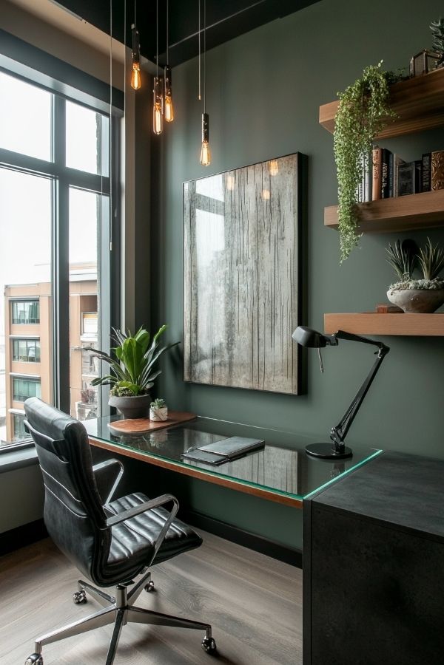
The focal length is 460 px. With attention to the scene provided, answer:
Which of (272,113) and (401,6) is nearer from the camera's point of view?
(401,6)

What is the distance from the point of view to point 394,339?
2.15 metres

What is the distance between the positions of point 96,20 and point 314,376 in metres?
2.36

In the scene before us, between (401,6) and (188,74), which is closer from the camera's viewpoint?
(401,6)

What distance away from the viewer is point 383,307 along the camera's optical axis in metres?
1.96

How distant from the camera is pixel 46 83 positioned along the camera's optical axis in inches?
107

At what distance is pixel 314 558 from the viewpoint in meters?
1.46

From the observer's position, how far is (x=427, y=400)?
6.78 feet

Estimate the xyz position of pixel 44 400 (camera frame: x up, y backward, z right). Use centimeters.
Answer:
(-42, -285, -109)

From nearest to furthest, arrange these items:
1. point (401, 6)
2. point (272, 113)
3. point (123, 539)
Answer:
1. point (123, 539)
2. point (401, 6)
3. point (272, 113)

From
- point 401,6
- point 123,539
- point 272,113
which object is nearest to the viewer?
point 123,539

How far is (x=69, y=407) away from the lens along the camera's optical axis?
2.94 meters

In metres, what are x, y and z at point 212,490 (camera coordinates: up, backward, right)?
(-0.98, -2.86, -0.06)

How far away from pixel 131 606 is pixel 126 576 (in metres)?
0.31

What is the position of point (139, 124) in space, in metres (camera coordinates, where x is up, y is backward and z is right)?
(1.41, -3.14, -0.56)

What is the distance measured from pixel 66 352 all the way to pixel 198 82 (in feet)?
6.19

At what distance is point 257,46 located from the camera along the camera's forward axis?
8.54 feet

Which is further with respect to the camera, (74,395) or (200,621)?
(74,395)

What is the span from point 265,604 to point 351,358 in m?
1.22

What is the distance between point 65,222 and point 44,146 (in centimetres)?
46

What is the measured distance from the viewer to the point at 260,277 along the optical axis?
257 cm

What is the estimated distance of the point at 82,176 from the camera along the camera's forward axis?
2973mm

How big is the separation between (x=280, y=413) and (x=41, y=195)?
194cm
